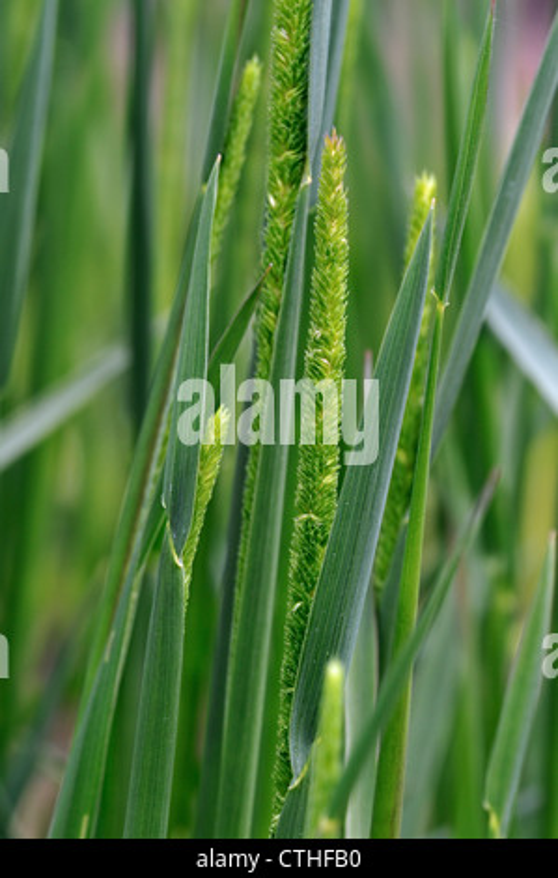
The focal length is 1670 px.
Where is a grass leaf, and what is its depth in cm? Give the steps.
Location: (262, 572)
Edges: (228, 835), (306, 185)
Apparent span = sqrt((306 - 228)^2 + (835 - 185)^2) = 655 px
True span: about 10.3 cm
Distance from the camera = focal length * true span / apparent span = 1670 * 10.3 / 655 = 26.3 cm
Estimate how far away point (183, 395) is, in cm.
25.1
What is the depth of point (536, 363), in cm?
35.9
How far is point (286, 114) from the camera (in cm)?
25.4
